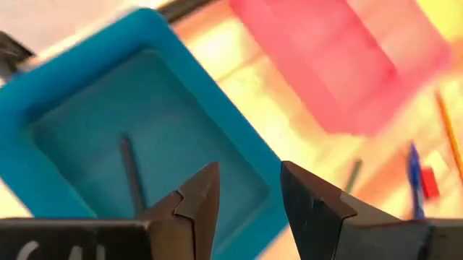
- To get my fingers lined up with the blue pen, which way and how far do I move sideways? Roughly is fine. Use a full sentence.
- Measured left/right from the fingertips, the blue pen sits 258 millimetres right.
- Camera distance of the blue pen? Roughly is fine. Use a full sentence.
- The distance from the camera to the blue pen comes out to 344 millimetres.
